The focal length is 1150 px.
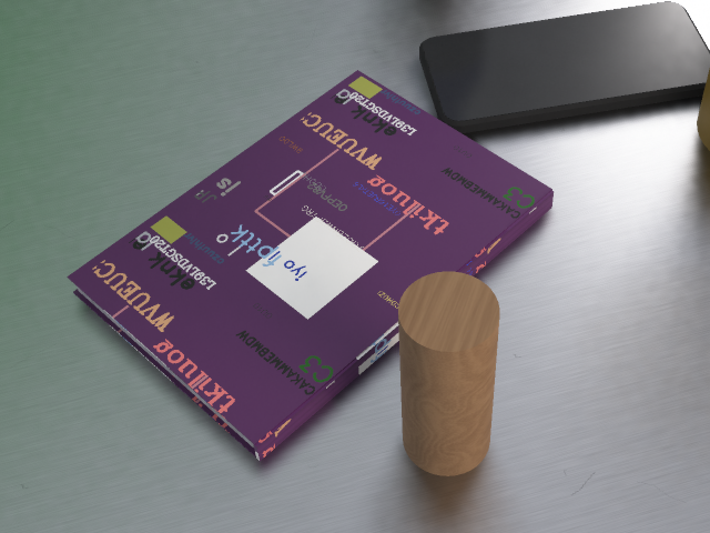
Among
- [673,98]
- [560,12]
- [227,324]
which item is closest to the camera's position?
[227,324]

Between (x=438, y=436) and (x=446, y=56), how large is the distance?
241 mm

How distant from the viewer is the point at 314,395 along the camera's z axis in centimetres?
46.1

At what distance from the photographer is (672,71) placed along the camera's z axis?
22.71 inches

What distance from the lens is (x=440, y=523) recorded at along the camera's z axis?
43.5cm

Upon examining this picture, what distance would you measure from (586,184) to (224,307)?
0.18 metres

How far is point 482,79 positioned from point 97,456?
268mm

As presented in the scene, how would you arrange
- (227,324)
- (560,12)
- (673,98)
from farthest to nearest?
1. (560,12)
2. (673,98)
3. (227,324)

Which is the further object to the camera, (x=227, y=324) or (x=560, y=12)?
(x=560, y=12)

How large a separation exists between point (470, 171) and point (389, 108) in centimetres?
5.8

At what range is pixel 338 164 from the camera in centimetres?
54.2

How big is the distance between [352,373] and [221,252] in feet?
0.28

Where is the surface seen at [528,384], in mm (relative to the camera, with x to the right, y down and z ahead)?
(71, 48, 472)

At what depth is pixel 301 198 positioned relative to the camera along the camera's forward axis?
1.737 feet

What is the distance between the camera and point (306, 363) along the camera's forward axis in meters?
0.47

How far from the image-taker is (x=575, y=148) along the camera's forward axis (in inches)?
21.96

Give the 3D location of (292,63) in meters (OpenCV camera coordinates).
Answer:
(-0.033, -0.108, 0.609)

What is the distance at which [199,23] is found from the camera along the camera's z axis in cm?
63.4

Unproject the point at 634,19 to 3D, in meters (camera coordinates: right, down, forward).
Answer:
(0.146, -0.129, 0.604)

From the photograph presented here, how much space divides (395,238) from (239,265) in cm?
7.1

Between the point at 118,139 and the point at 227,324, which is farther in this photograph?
the point at 118,139

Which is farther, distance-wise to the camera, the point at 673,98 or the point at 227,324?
the point at 673,98

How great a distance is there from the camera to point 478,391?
1.337 ft
